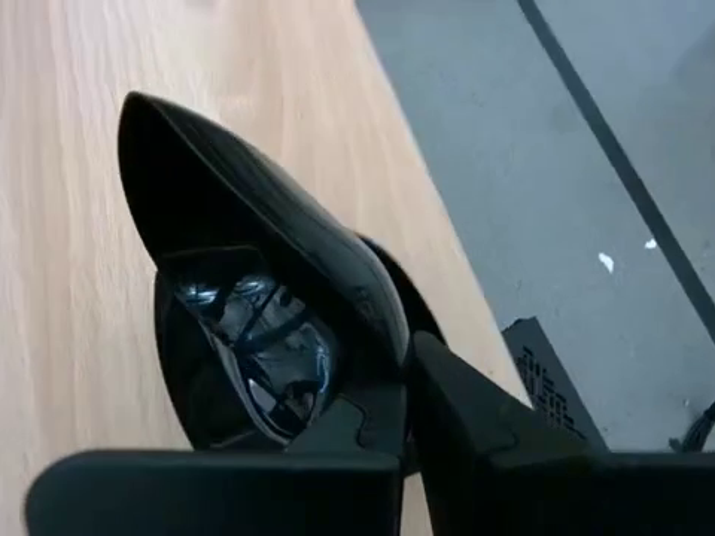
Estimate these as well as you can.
[request] Tell me the distance from the viewpoint to the spot at pixel (x=677, y=73).
[reply] 173.4 cm
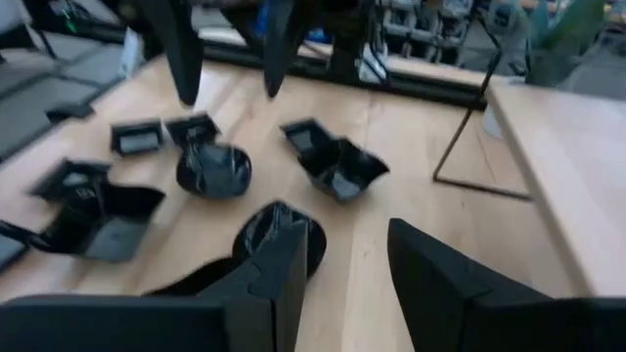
[request] Tell me the distance from the viewpoint to the spot at pixel (x=220, y=254).
[reply] 31.7 cm
